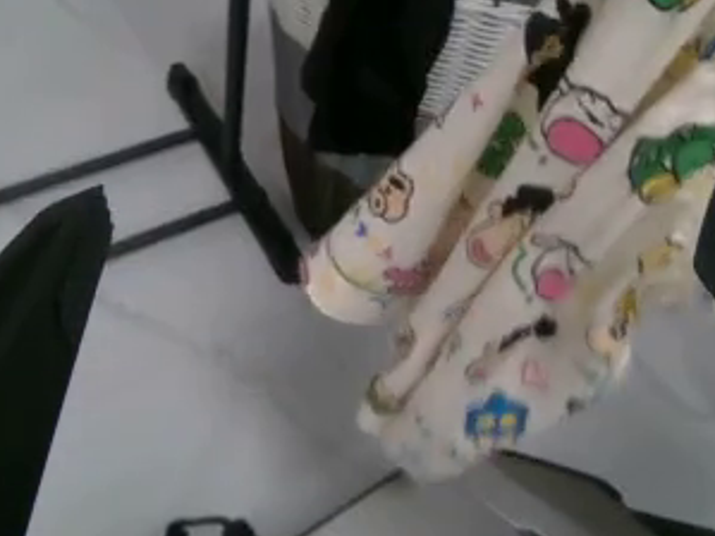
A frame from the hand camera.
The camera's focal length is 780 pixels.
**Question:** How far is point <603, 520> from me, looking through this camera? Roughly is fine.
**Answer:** 68 cm

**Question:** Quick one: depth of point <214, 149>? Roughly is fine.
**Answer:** 112 cm

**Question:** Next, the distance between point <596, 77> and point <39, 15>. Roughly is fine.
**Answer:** 111 cm

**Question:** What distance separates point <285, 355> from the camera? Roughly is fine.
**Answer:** 98 cm

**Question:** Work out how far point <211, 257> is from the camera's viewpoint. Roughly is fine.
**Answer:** 104 cm

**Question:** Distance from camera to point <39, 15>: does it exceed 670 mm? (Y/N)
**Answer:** Y

